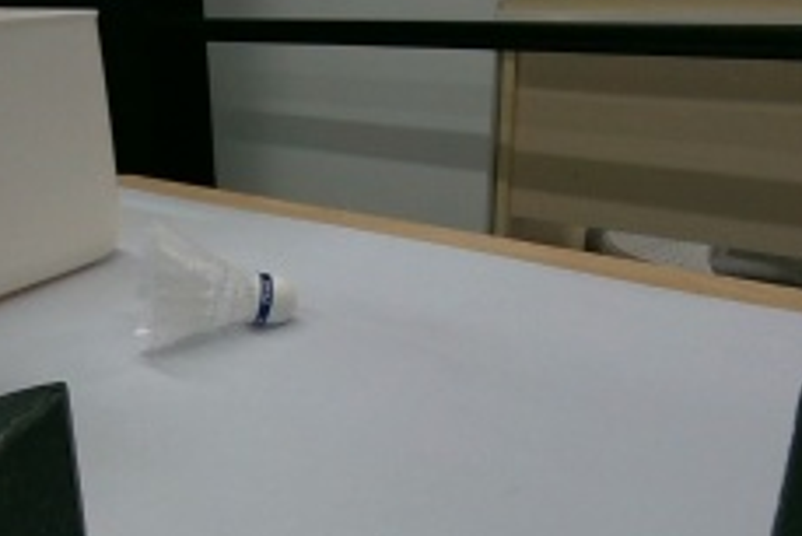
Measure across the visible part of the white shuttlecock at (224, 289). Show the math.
Physical size ≈ 7.4 cm
Opposite edges: (141, 289), (292, 289)
Size in the image = 292 - 141 = 151 px
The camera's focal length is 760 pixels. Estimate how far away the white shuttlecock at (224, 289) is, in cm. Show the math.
Depth = focal length * physical size / size in the image = 760 * 7.4 / 151 = 37.2 cm
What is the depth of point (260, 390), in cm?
33.4
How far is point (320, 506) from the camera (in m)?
0.26
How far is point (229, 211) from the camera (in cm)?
59.1
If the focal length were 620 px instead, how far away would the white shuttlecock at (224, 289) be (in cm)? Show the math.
Depth = focal length * physical size / size in the image = 620 * 7.4 / 151 = 30.4 cm
